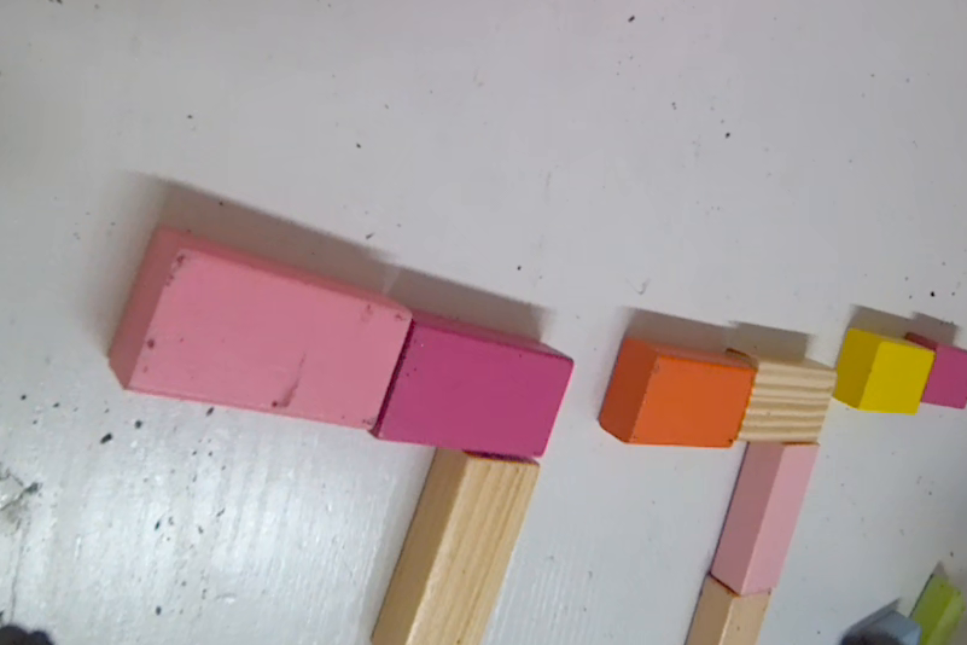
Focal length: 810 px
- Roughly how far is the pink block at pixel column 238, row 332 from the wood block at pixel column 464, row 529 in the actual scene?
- A string stretched from the pink block at pixel column 238, row 332 to the wood block at pixel column 464, row 529 would measure 9.1 centimetres.
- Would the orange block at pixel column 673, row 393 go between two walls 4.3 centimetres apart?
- Yes
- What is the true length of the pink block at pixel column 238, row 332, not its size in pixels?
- At its longest, the pink block at pixel column 238, row 332 measures roughly 6.1 centimetres.
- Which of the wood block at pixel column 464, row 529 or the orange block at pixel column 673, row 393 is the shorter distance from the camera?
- For the wood block at pixel column 464, row 529 versus the orange block at pixel column 673, row 393, closer to the camera is the wood block.
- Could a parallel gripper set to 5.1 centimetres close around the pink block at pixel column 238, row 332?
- Yes
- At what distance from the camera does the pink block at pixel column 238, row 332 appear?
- The camera is separated from the pink block at pixel column 238, row 332 by 16.6 centimetres.
